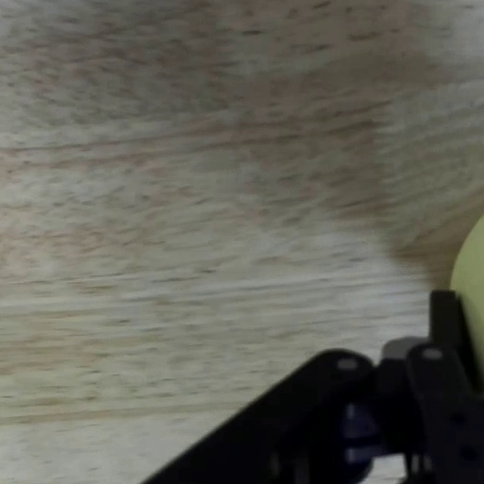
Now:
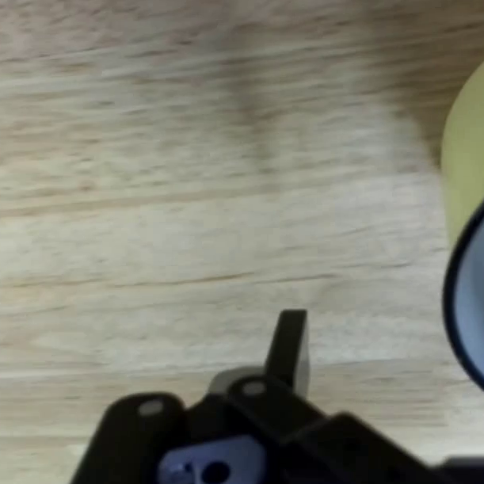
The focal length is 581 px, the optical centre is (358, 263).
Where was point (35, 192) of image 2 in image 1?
[36, 401]
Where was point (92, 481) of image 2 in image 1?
on the gripper
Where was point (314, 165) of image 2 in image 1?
hidden
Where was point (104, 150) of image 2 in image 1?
[114, 363]
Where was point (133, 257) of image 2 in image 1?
[128, 465]
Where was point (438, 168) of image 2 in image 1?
hidden
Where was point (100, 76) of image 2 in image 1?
[121, 297]
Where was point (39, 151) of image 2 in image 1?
[48, 363]
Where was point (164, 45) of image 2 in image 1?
[187, 273]
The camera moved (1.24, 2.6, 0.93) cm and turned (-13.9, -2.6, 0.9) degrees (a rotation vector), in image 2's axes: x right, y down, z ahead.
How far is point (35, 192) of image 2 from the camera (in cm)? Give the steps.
Same point in image 1: (36, 401)
Lens distortion: small
Corrected for the turn = (36, 401) rotated by (13.9, 2.6, -0.9) degrees = (79, 261)
Disparity in y = 261 - 192 = 69 px
Pixels from centre = 261 - 263 = -2 px
Depth = (focal length * move down - pixels from centre * move ahead) / disparity = (581 * 2.6 - (-2) * 0.93) / 69 = (1510.6 - (-1.86)) / 69 = 1512.46 / 69 = 21.9 cm
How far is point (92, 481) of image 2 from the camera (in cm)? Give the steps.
Same point in image 1: it moves with the camera, so can't triangulate
Depth by eye: about 8.9 cm
